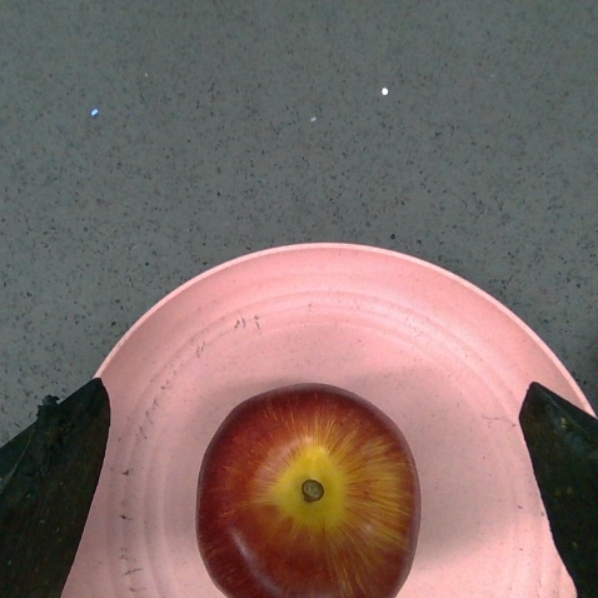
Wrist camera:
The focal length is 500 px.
Prompt: vertical offset of the apple from the tool axis in the gripper's frame? Tell me briefly.
Response: About 60 mm down.

Prompt: Is the plate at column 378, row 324 beyond where the jaws end up after a 200 mm advance along their pointing direction?
Response: no

Prompt: How far past the fingertips, in the pointing direction, is the apple? Tell me briefly.
Response: Approximately 20 mm.

